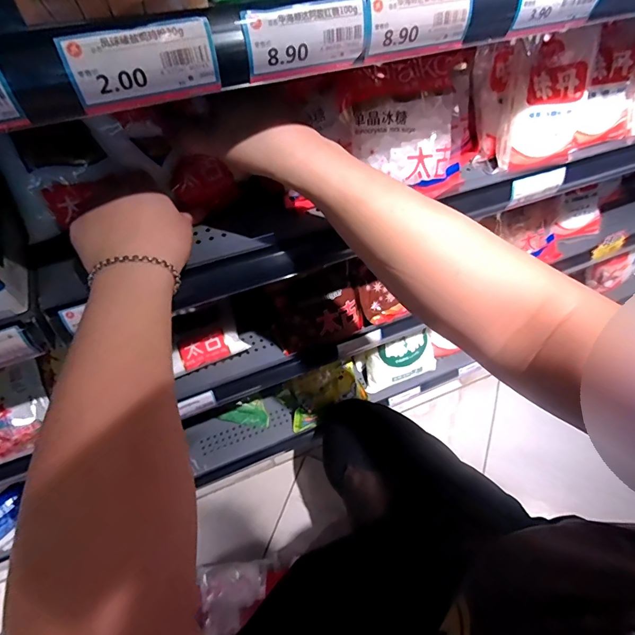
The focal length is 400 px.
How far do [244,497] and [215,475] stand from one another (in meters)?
0.165

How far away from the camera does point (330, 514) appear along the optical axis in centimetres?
84.3

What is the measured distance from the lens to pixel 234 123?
1.083 feet

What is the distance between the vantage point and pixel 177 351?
0.567 meters

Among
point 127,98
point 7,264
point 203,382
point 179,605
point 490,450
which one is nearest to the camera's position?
point 179,605

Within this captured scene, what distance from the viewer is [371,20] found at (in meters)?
0.251

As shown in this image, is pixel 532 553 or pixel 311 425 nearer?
pixel 532 553

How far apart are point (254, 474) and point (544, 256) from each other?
0.734m

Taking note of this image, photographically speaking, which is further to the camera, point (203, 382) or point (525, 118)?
point (203, 382)

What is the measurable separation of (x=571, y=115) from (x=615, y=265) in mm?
645

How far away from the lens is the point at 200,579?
809 millimetres

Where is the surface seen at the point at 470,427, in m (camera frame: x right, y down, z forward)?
(0.370, 0.265, 0.970)

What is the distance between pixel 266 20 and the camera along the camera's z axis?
0.232 meters

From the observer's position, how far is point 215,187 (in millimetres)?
421

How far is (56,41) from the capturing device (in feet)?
0.665

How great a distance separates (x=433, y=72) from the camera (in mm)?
397

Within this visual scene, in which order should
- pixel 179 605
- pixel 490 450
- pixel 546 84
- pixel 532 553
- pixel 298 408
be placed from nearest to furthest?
pixel 179 605
pixel 532 553
pixel 546 84
pixel 298 408
pixel 490 450

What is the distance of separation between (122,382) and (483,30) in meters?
0.335

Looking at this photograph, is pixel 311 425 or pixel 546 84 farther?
pixel 311 425

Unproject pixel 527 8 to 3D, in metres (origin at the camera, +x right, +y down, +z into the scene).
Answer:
(0.148, -0.218, 0.283)

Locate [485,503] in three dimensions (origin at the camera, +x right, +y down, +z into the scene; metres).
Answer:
(0.238, 0.263, 0.568)

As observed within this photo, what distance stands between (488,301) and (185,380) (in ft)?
1.410

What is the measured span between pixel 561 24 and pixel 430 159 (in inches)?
5.65
